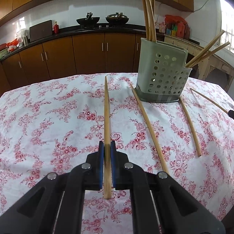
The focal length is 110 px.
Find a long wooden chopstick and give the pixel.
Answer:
(107, 111)

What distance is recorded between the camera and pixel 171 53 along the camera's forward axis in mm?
175

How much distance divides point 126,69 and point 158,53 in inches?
53.45

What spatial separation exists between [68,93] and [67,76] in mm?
1246

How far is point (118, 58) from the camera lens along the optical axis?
1.28 meters

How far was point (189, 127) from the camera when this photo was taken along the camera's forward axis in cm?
21.7

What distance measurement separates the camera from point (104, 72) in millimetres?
1399

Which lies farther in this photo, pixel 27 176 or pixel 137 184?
pixel 27 176

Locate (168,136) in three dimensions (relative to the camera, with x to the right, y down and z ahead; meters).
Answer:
(0.100, 0.037, 0.199)

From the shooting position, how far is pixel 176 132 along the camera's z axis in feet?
0.68

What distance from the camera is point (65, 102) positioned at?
249 mm

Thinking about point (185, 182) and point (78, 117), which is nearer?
point (185, 182)

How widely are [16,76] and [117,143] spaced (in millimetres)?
1784

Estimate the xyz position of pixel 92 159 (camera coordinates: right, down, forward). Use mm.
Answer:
(-20, 36, 88)

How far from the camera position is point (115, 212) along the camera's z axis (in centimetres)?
10.7

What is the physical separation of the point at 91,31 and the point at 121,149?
1.32 meters

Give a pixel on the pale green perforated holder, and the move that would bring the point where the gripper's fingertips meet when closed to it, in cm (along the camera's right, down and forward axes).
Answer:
[163,79], offset (11.7, -11.9, 9.3)

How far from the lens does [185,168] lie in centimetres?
15.2

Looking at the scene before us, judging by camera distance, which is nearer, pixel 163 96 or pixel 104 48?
pixel 163 96
